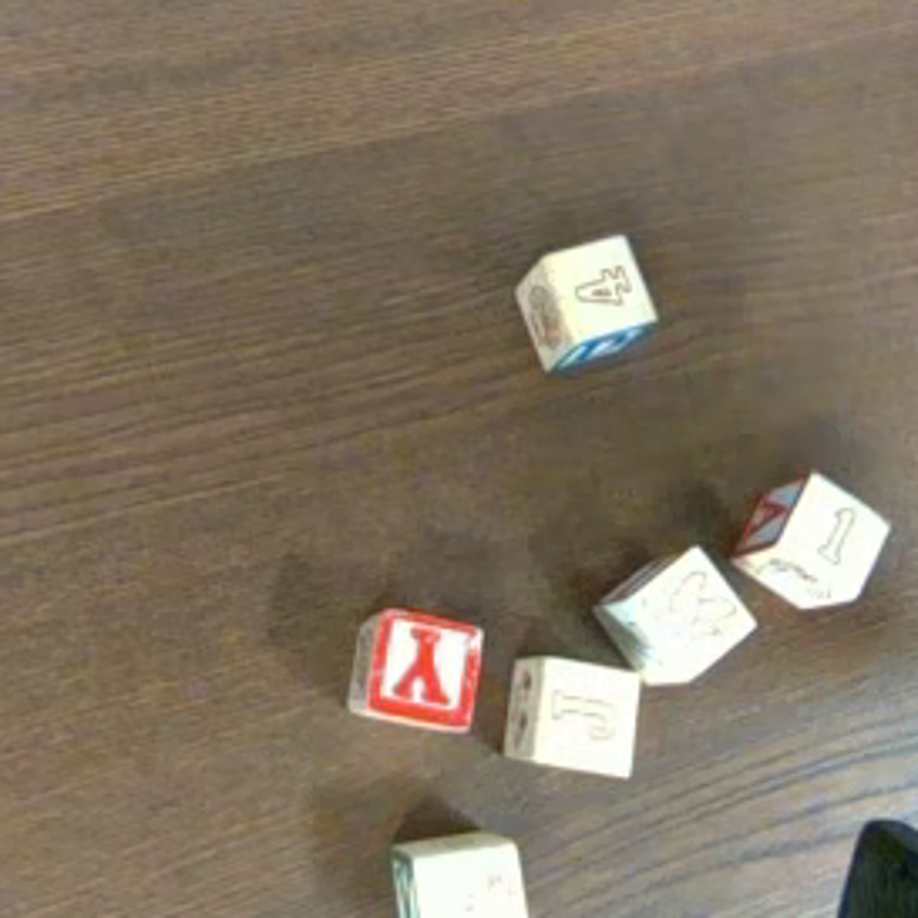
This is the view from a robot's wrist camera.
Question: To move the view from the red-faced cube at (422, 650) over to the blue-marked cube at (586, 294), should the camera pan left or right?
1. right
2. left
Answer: 1.

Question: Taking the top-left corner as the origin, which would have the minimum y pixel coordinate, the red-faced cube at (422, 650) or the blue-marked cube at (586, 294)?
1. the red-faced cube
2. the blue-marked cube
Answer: 2.

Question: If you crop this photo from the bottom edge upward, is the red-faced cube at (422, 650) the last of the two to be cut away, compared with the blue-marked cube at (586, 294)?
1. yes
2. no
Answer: 2.

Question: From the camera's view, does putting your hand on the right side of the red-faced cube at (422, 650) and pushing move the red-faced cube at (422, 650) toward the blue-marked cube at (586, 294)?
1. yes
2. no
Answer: 2.

